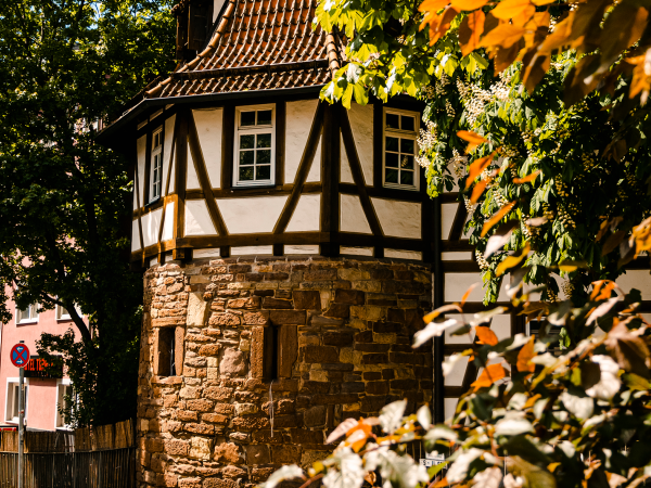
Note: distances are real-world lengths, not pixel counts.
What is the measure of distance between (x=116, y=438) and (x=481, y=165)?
1219 centimetres

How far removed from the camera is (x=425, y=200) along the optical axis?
37.7ft

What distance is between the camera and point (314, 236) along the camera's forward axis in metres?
10.6

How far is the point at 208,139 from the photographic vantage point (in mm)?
11440

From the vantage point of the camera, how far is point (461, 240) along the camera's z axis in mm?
11223

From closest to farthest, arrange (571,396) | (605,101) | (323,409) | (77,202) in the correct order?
1. (571,396)
2. (605,101)
3. (323,409)
4. (77,202)

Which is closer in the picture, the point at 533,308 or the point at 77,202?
the point at 533,308

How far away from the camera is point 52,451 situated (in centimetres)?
1422

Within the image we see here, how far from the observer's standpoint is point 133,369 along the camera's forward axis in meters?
14.3

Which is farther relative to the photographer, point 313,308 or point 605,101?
point 313,308

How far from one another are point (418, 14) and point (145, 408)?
757 centimetres

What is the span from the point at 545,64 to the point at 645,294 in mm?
8981

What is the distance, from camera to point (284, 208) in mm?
10816

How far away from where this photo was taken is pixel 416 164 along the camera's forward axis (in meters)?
11.5

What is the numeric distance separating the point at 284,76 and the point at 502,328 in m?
4.50

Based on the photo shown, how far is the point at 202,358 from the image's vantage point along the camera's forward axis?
11017 millimetres

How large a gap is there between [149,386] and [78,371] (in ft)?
10.7

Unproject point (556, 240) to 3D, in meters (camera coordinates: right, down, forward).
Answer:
(1.85, -0.03, 6.58)

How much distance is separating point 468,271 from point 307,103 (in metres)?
3.18

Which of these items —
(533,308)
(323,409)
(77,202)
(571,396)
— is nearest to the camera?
(571,396)

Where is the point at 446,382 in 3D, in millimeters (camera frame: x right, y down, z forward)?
(1646, 1885, 11122)

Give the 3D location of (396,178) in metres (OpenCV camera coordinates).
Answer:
(0.99, -0.92, 11.36)

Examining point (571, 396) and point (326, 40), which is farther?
point (326, 40)
